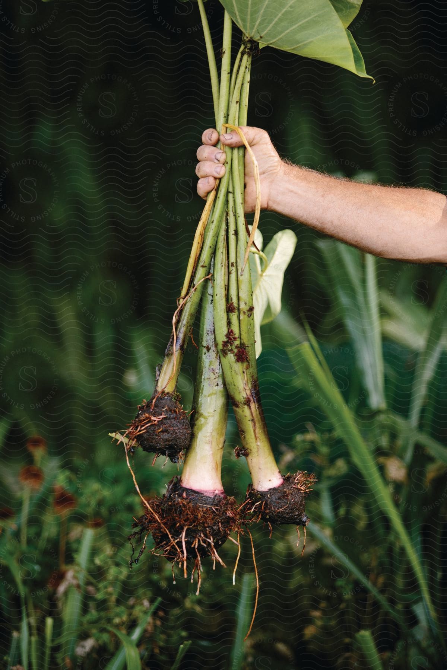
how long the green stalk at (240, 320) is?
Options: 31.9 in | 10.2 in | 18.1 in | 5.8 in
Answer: 18.1 in
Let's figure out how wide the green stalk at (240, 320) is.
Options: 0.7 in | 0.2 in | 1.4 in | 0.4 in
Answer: 1.4 in
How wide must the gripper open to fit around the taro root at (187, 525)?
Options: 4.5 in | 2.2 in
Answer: 4.5 in
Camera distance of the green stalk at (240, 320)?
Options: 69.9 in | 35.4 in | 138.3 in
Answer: 35.4 in
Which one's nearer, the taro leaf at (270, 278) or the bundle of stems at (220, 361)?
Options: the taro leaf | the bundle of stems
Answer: the bundle of stems
